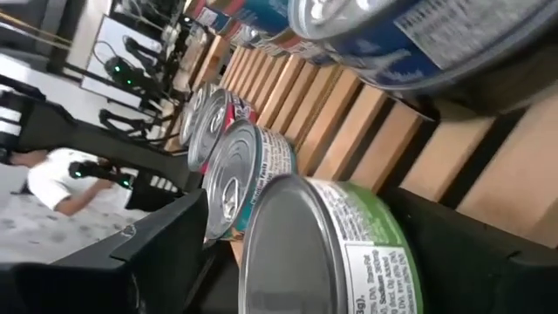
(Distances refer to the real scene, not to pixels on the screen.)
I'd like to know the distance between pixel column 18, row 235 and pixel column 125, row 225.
96.5 cm

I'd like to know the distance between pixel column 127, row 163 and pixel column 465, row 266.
47.6 cm

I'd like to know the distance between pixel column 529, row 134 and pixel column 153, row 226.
11.9 cm

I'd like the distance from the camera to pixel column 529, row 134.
9.2 cm

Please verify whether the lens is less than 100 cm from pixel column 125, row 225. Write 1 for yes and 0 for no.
0

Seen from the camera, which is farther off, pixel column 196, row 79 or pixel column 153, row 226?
Pixel column 196, row 79

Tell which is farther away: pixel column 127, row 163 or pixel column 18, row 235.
Pixel column 18, row 235

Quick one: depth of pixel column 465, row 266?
7.0 cm

